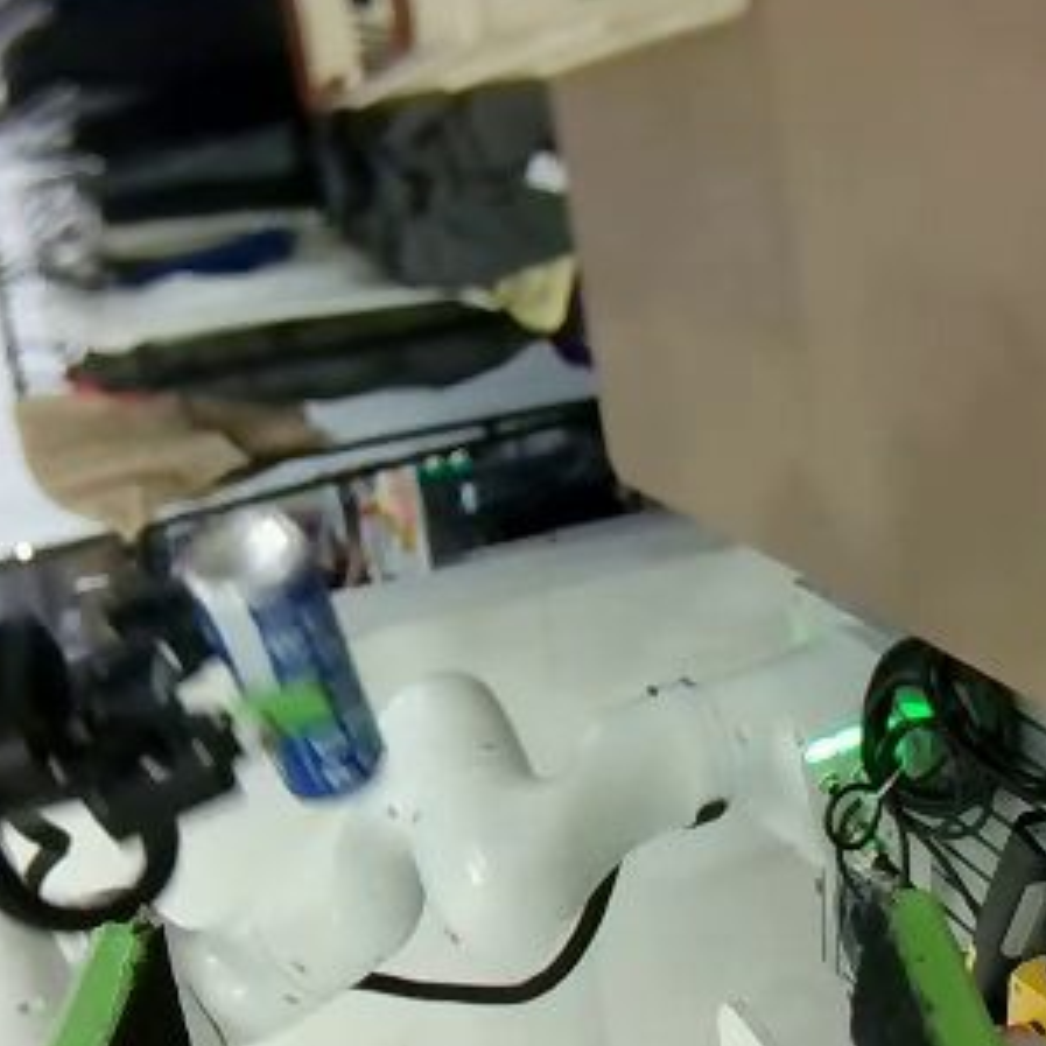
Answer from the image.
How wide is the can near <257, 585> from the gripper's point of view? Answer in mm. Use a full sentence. The can near <257, 585> is approximately 45 mm in width.
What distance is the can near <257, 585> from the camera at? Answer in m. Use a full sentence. From where the picture was taken, the can near <257, 585> is about 0.494 m away.
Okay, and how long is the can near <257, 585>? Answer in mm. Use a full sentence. Measured along its longest side, the can near <257, 585> is about 131 mm.
